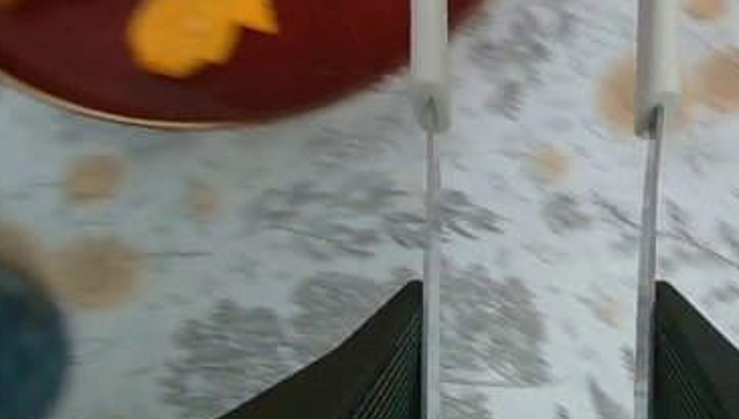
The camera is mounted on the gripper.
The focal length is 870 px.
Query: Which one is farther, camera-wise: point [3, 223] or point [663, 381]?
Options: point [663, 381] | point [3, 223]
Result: point [3, 223]
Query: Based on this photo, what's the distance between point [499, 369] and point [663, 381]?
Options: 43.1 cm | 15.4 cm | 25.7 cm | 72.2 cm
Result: 25.7 cm
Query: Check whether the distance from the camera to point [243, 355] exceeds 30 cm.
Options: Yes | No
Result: Yes
